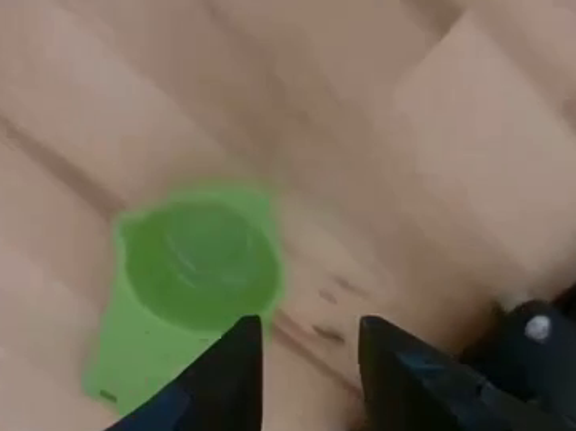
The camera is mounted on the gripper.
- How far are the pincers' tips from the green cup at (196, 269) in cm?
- 9.5 centimetres
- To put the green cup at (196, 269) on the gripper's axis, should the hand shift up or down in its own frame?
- down
